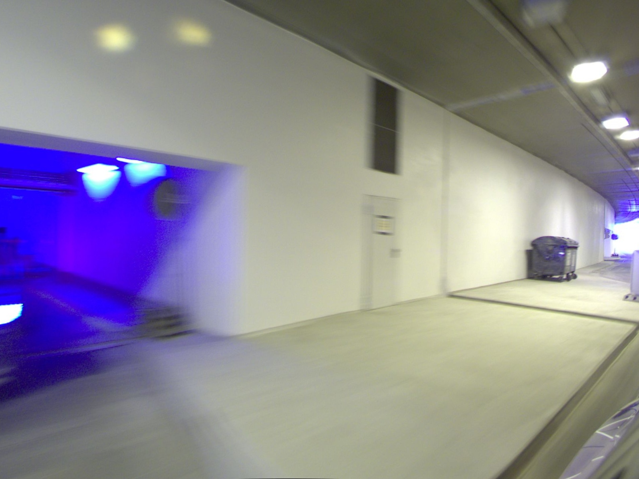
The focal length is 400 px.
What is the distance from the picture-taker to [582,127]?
37.5ft

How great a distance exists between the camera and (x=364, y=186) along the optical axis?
723 centimetres

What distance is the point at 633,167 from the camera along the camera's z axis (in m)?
18.2

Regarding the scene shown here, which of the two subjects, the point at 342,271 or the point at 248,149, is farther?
the point at 342,271

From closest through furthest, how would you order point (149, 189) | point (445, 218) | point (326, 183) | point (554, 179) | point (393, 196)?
point (149, 189)
point (326, 183)
point (393, 196)
point (445, 218)
point (554, 179)

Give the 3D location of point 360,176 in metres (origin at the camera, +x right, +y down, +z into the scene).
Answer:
(0.73, -1.08, 7.13)

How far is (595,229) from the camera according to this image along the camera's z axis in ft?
79.5

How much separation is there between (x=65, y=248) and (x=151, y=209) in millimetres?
6644

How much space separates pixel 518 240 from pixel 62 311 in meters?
12.9

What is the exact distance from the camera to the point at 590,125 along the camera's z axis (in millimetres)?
11259

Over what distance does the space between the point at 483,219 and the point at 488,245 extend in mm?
788

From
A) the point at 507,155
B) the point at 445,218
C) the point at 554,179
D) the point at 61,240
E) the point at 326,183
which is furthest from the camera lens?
the point at 554,179

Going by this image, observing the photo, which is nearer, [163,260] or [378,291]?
[163,260]

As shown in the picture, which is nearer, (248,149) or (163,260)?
(248,149)

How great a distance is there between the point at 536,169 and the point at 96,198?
14119 millimetres

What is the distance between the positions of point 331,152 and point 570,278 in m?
11.4

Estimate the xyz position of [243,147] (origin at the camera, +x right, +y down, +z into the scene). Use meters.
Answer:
(-1.04, -1.19, 5.26)

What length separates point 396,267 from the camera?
799cm

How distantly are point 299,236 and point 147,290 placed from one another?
310 cm

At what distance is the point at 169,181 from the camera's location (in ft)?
18.1

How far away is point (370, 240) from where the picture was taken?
7.35 meters

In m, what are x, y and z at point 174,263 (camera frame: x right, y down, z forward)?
(-2.38, 0.37, 6.35)

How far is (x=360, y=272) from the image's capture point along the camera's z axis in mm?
7156
